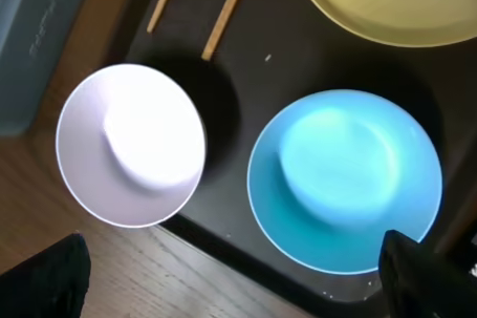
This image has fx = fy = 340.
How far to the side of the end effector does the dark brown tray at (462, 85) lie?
Probably 0.165 m right.
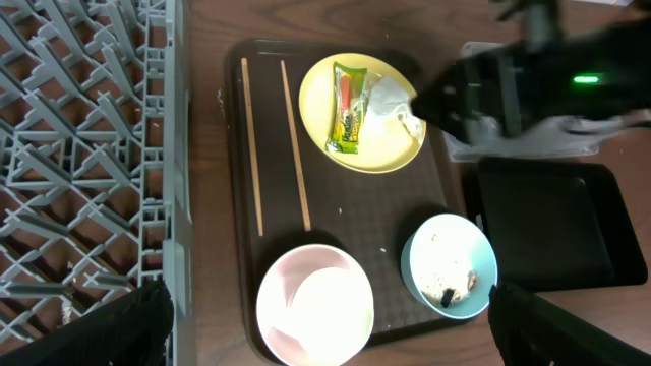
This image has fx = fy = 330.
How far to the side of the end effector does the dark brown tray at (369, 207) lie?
Probably 0.053 m right.
